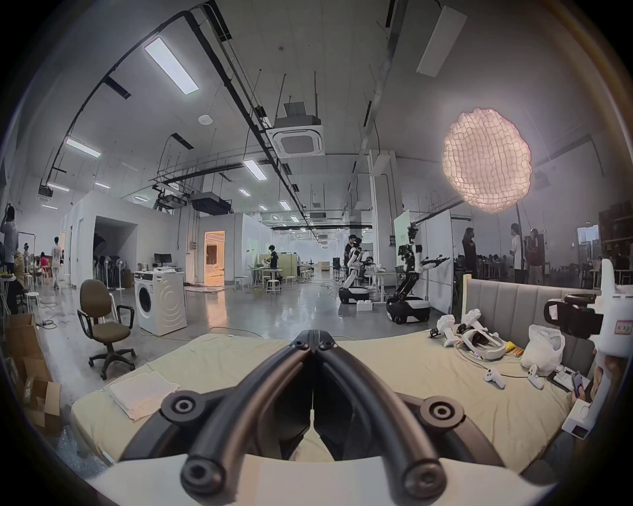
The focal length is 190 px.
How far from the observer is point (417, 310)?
248.7cm

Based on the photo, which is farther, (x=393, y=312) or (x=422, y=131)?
(x=422, y=131)

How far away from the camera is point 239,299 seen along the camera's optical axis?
15.323 ft

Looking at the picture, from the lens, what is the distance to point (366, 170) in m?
7.128

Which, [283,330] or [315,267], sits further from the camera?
[315,267]

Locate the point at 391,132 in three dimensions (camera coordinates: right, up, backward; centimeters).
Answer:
(245.8, 401.5, -502.0)

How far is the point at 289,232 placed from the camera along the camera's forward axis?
797.0 centimetres

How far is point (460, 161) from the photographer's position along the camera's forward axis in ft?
3.629

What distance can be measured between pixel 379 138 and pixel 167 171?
27.916ft

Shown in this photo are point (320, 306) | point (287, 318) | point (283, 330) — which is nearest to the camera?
point (283, 330)

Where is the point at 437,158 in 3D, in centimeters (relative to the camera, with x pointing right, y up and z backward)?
(499.1, 392.5, -604.8)

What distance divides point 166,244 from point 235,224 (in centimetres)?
308.7

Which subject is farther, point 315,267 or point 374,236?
point 315,267

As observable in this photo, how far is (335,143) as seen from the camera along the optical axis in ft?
19.188

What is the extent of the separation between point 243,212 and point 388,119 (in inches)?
267.74

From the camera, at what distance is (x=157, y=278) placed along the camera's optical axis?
1768 mm

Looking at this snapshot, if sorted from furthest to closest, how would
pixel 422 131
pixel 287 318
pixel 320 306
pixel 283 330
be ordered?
pixel 422 131
pixel 320 306
pixel 287 318
pixel 283 330

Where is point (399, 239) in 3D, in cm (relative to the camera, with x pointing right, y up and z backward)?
(207.0, 34.4, -442.6)

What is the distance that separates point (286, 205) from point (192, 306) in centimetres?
542.3

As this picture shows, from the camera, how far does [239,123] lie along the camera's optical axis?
435.6 centimetres

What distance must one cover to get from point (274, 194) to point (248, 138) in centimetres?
295.5

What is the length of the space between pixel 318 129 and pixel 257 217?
5966 mm

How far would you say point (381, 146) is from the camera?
19.256 feet
